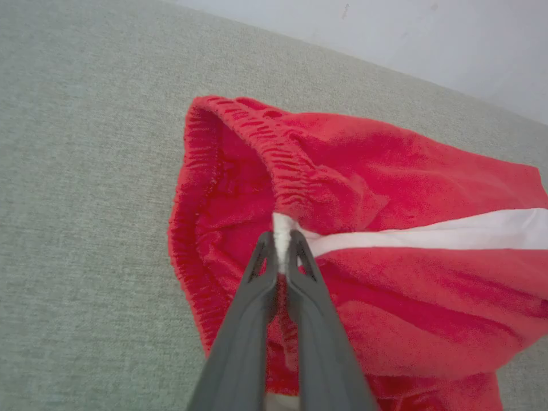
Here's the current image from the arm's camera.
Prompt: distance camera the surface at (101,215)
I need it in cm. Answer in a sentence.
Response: The camera is 14.0 centimeters from the surface at (101,215).

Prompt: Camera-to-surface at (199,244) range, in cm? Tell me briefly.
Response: Close to 14.1 centimeters.

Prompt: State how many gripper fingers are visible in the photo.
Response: two fingers

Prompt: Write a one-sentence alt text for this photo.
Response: A dark gripper pinches a red garment with a white stripe on a grey-green surface.

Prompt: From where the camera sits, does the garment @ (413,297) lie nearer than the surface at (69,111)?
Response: yes

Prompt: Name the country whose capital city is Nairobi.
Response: Kenya

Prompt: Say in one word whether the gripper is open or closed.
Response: Closed

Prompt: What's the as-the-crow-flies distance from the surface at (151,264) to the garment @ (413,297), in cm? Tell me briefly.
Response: ~12.6 centimeters

